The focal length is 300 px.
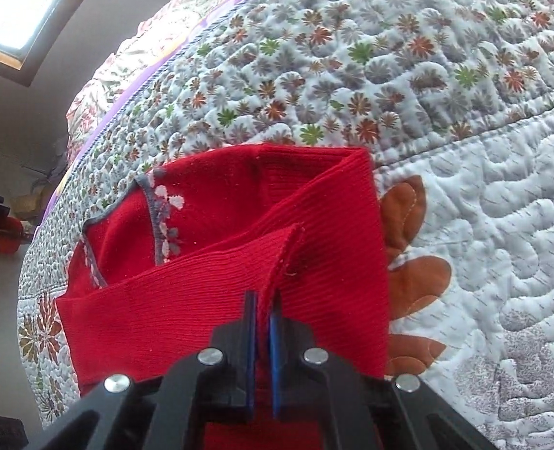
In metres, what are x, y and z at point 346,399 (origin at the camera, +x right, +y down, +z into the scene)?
(0.018, 0.045, 0.066)

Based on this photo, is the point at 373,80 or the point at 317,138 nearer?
the point at 373,80

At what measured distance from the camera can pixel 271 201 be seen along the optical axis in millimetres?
184

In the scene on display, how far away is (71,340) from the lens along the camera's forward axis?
1.159ft

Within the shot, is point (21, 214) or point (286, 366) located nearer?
point (286, 366)

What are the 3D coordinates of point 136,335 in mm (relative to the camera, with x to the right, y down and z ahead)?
(-138, 110, 254)

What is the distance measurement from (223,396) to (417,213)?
0.435 feet

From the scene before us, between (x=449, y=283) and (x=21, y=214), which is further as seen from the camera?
(x=21, y=214)

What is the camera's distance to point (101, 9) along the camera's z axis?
1.13 meters

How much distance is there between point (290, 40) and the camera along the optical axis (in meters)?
0.17

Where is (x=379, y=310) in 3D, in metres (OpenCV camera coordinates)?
(0.055, 0.045, 0.145)

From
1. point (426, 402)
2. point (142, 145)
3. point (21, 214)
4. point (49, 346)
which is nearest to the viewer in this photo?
point (426, 402)

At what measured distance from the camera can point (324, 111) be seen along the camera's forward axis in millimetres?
168

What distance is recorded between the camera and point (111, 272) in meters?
0.29

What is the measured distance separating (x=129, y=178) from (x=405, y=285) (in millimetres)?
262

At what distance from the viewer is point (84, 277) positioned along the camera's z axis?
0.34 metres

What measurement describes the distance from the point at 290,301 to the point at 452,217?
10.0 cm

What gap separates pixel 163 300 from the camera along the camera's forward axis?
22.6cm

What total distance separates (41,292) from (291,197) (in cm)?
65.4

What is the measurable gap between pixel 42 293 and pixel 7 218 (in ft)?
6.00

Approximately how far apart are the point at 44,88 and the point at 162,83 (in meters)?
2.18

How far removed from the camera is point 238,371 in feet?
0.27

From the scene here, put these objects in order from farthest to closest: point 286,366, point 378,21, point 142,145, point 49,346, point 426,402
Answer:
point 49,346 → point 142,145 → point 378,21 → point 286,366 → point 426,402
